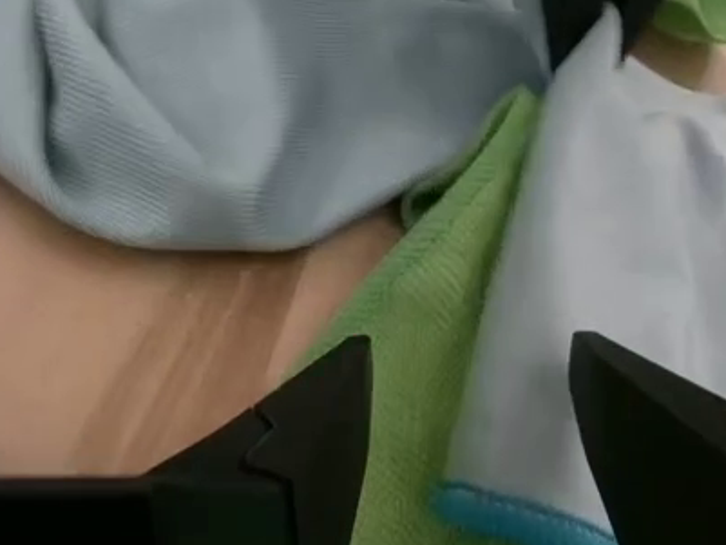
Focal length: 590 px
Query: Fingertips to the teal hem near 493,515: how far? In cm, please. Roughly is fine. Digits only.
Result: 3
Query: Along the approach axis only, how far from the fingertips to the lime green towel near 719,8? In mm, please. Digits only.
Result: 201
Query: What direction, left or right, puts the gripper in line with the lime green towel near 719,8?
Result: right
